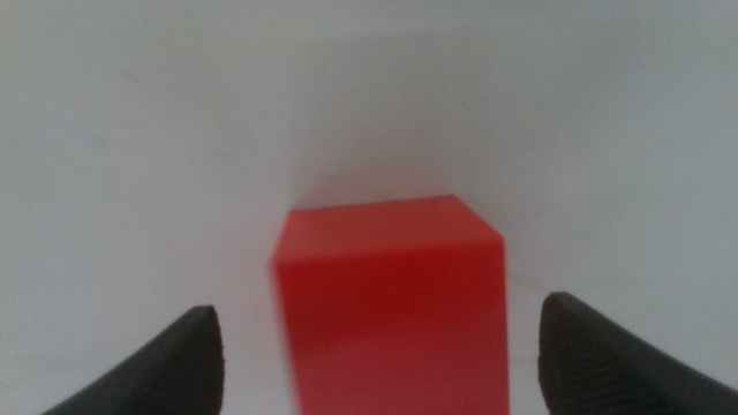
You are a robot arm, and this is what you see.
Input: Does the extended centerline of the gripper come within 18 millimetres of the red cube? Answer yes or no.
Output: yes
